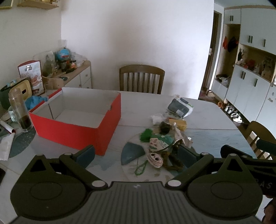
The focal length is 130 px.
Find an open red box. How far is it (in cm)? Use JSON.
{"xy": [78, 131], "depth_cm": 30.1}
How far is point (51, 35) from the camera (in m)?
0.852
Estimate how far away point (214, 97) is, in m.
2.640
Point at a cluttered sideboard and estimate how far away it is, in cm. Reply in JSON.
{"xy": [69, 72], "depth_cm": 93.6}
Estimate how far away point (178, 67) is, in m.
1.264
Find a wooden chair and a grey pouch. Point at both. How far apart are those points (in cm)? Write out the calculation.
Wooden chair: at (141, 79), depth ≈ 128.1 cm
Grey pouch: at (179, 107), depth ≈ 54.0 cm
Gap across the image ≈ 35.5 cm
Depth gap = 128.1 − 54.0 = 74.1 cm
Straight-line distance = √(gap across the image² + depth gap²) = √(35.5² + 74.1²) = 82.2 cm
